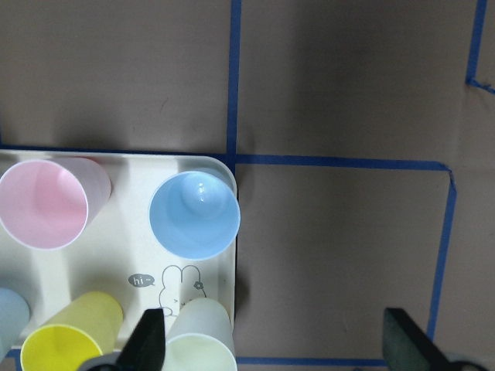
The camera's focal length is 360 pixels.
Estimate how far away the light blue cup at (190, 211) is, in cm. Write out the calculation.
Real size ~ 8.2 cm
Edges: (162, 183), (226, 247)
Size in pixels = sqrt((226 - 162)**2 + (247 - 183)**2) = 91 px
Depth = focal length * real size / size in pixels = 360 * 8.2 / 91 = 32.4 cm
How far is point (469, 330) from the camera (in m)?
0.386
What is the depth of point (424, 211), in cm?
35.7
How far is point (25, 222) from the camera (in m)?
0.304
